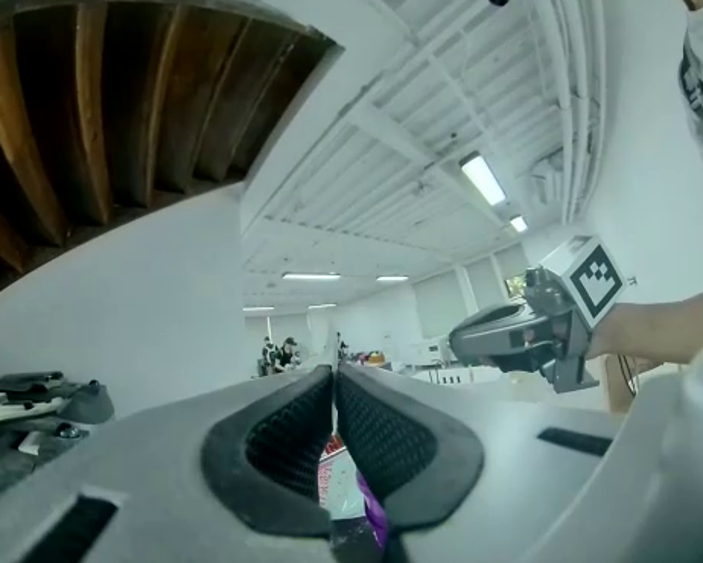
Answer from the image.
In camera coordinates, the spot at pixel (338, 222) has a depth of 2.9 m.
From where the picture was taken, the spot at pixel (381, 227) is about 3.3 m away.
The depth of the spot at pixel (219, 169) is 1.3 m.
